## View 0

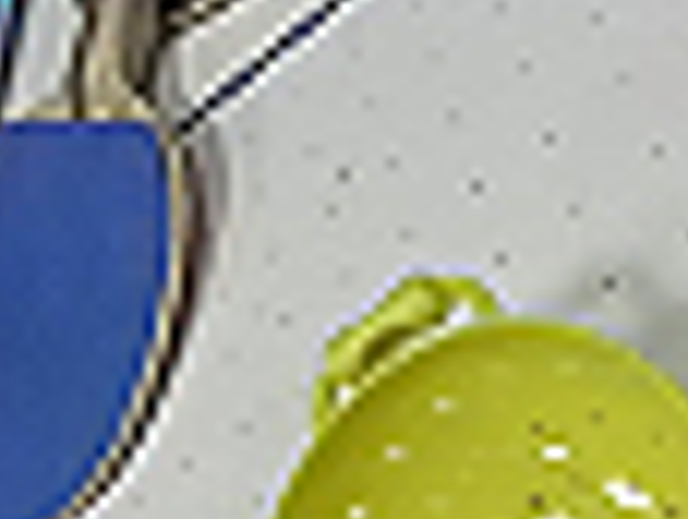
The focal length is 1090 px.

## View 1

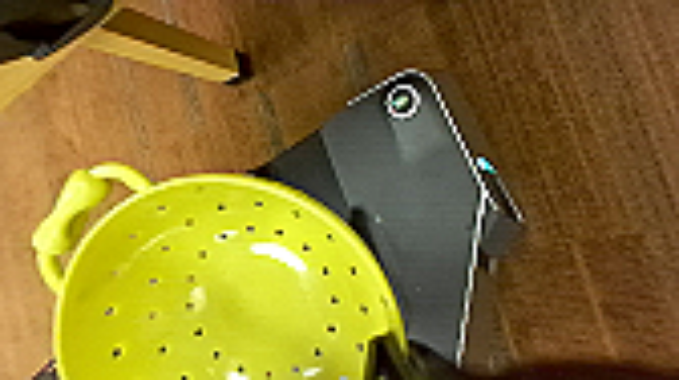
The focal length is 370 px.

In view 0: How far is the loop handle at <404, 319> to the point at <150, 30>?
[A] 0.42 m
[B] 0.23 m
[B] 0.23 m
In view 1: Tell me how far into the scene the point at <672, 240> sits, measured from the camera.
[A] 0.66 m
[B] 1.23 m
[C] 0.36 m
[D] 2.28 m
[A] 0.66 m
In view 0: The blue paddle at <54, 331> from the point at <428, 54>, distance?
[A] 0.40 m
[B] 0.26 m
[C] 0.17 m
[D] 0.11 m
[C] 0.17 m
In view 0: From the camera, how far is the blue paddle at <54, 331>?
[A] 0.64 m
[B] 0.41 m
[B] 0.41 m
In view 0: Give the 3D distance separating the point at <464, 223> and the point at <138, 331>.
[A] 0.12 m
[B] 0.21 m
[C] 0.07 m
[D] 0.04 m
[A] 0.12 m
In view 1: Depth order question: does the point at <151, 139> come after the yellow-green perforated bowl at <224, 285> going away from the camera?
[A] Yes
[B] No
[A] Yes
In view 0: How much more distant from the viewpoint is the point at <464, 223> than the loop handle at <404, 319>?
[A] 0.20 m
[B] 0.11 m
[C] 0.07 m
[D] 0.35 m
[C] 0.07 m
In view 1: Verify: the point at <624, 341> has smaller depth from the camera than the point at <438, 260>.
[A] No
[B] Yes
[A] No
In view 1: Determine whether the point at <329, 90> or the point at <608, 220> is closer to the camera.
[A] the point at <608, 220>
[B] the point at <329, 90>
[A] the point at <608, 220>
